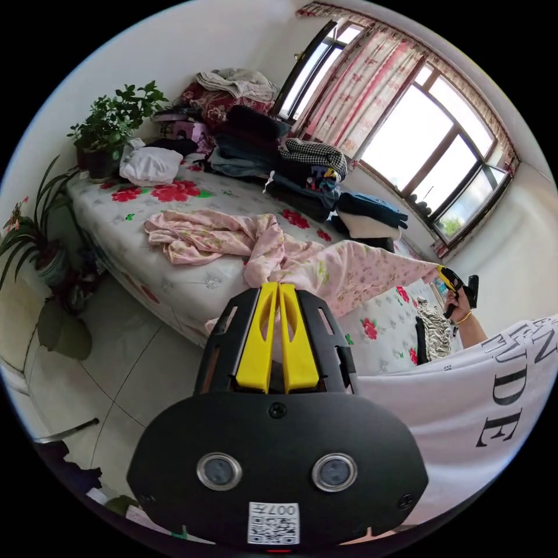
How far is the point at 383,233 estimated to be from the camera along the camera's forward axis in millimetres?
694

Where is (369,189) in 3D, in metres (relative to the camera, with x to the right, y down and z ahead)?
(0.931, -1.001, 1.419)

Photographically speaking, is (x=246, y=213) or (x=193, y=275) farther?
(x=246, y=213)

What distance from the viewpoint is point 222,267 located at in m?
0.396

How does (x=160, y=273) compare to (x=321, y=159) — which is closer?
(x=160, y=273)

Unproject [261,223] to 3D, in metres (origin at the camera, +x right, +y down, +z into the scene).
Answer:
(-0.060, -0.185, 0.481)

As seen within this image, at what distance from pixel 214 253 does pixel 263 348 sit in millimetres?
379

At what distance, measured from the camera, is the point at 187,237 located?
35.9 centimetres

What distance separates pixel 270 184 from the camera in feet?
2.460

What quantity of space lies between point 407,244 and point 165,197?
2270mm

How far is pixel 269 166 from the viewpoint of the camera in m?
0.709

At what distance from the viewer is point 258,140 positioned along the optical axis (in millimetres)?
567

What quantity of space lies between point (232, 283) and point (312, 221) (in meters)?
0.564

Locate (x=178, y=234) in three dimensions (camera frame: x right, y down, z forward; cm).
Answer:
(-25.7, -12.3, 35.2)

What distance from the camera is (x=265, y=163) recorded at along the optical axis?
26.88 inches

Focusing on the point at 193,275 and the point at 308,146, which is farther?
the point at 308,146

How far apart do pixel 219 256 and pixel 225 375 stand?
385 millimetres

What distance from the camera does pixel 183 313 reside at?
36.9 centimetres

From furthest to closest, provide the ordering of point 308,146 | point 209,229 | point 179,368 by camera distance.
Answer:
point 179,368 → point 308,146 → point 209,229

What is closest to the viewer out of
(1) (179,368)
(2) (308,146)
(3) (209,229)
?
(3) (209,229)

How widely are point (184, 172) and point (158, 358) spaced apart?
985 mm

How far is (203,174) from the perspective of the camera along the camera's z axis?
2.087ft

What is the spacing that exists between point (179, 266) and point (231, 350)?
1.164 feet
